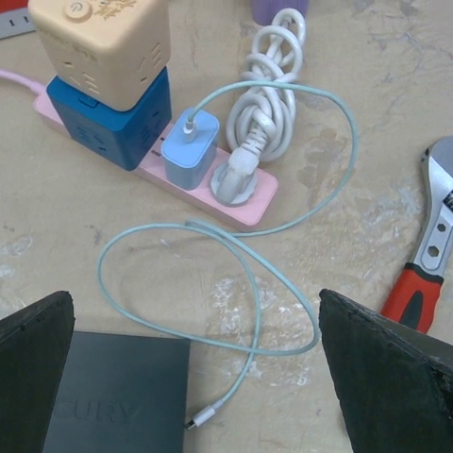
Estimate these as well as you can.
When the blue block at <119, 134> and the pink adapter are slid together sideways, which edge of the blue block at <119, 134> makes contact, right or left?
Right
Turn the image upside down: which of the pink adapter or the blue block at <119, 134> would now appear higher?
The pink adapter
Viewed from the camera, which direction does the pink adapter move if it trades places with the blue block at <119, 134>: right or left?
Left
